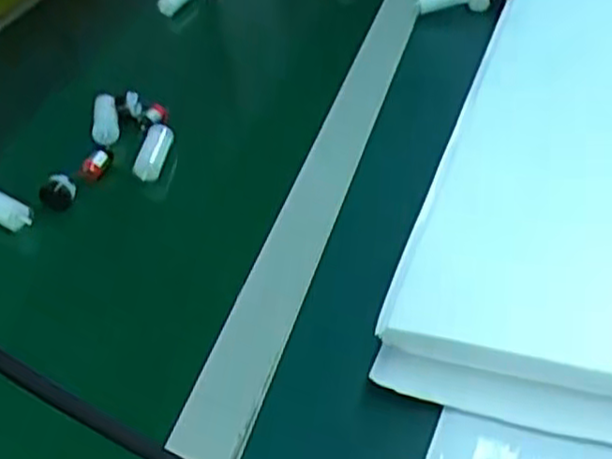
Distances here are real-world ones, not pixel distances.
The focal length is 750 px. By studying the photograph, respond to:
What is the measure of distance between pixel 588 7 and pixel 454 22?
13.7 centimetres

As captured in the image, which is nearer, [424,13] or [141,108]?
[141,108]

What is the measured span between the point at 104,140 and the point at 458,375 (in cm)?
37.8

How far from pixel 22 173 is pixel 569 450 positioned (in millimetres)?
499

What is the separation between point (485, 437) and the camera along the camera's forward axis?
36.9 centimetres

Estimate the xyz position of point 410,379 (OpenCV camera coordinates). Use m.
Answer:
(0.054, 0.077, 0.384)

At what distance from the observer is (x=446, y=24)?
2.457 ft

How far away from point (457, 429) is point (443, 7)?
0.479 meters

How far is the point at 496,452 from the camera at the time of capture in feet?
1.193

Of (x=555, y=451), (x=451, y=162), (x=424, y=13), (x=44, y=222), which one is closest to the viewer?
(x=555, y=451)

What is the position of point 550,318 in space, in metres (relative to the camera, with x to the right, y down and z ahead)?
(0.339, 0.123, 1.028)

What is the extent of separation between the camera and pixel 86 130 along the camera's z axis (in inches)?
25.02

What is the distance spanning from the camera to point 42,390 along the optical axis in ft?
0.699

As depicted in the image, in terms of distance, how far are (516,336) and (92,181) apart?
0.667 meters

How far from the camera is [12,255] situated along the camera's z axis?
56.6cm

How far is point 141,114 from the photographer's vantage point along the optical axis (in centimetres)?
63.6

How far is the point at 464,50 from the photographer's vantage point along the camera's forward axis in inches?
30.19

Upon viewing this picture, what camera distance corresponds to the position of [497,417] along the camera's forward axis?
373mm

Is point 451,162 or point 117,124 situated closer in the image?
point 117,124

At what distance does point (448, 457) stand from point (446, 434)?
0.49 inches

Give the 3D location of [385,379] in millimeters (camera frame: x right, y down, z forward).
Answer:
(41, 78, 386)

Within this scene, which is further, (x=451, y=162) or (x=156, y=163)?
(x=451, y=162)

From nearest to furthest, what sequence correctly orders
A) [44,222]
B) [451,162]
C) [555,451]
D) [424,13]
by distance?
[555,451] < [44,222] < [424,13] < [451,162]
